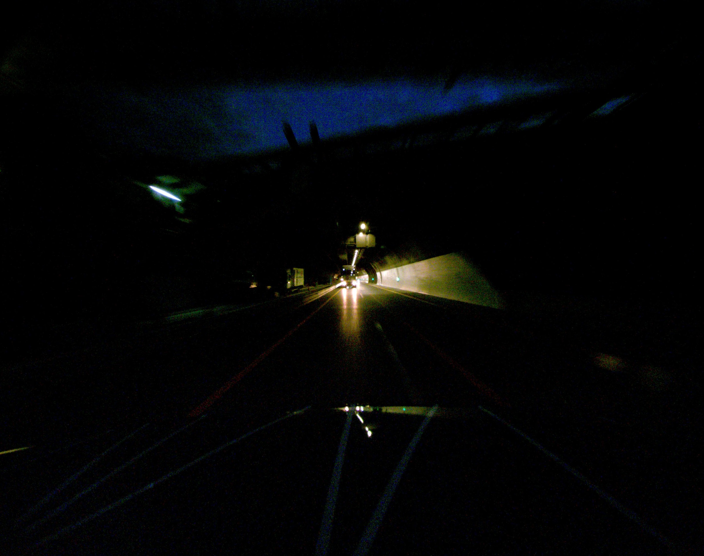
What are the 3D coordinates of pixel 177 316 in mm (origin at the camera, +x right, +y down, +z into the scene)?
(-8743, 1788, 12276)

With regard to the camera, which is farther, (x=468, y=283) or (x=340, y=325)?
(x=468, y=283)

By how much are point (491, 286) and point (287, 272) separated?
20.9 meters

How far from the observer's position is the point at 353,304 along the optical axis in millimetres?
15415

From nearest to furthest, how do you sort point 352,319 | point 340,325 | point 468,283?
point 340,325 < point 352,319 < point 468,283

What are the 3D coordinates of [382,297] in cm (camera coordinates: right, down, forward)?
(245, 140, 2064)

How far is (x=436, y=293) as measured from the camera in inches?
740

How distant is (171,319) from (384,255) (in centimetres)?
2959

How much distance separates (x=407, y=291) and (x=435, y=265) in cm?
833

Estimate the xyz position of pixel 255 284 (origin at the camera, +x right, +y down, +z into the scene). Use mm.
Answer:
(-7287, 247, 18323)

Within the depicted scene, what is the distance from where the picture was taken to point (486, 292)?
11858mm

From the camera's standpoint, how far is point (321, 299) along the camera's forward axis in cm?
2028

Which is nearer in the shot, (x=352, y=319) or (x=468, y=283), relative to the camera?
(x=352, y=319)

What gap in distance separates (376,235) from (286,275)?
37.2ft

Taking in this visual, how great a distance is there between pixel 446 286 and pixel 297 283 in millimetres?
18895

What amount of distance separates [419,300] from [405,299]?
1192 mm

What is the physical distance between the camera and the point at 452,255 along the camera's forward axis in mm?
15520

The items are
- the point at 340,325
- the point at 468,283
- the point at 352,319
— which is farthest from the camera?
the point at 468,283

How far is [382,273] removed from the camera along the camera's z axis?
175 feet

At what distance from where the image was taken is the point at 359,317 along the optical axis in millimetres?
10727

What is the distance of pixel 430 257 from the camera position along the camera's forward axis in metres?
19.6

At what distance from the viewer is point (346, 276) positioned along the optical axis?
1755 inches
